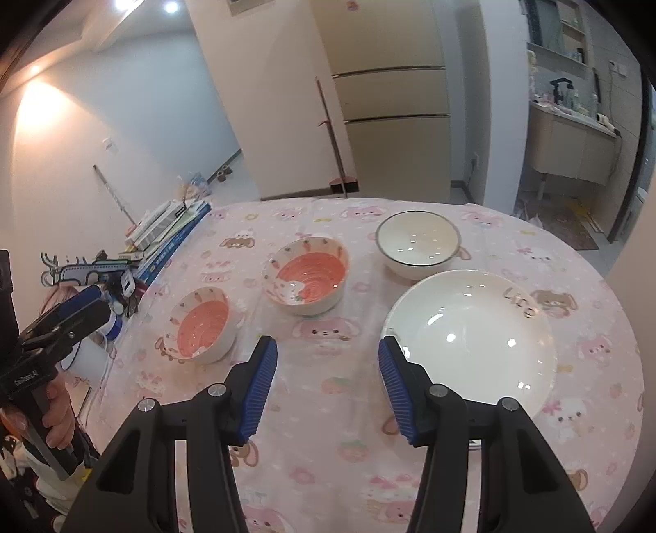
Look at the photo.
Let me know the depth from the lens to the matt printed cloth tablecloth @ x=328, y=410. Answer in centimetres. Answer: The depth is 25.5cm.
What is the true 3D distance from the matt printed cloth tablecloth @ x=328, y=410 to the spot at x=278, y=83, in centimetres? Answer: roughly 177.9cm
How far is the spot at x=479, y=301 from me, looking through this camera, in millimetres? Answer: Depth: 271mm.
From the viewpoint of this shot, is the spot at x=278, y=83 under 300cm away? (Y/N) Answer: Y
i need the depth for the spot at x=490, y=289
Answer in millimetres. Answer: Its depth is about 263mm.
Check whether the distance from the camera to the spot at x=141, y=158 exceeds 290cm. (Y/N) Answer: N
